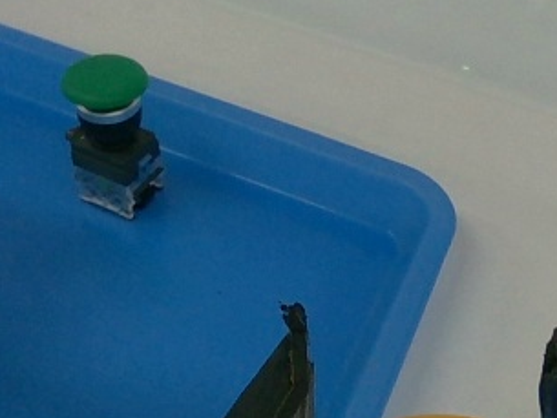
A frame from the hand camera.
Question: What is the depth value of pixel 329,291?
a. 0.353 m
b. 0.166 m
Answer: a.

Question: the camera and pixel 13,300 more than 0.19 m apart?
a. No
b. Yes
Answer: b.

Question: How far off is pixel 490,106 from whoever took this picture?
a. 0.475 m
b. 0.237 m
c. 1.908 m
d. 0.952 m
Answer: a.

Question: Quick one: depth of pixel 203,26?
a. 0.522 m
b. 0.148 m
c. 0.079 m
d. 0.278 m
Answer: a.

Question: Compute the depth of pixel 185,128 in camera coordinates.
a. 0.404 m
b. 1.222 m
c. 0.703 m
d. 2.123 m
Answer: a.

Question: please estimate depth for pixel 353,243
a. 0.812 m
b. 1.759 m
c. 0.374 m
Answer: c.

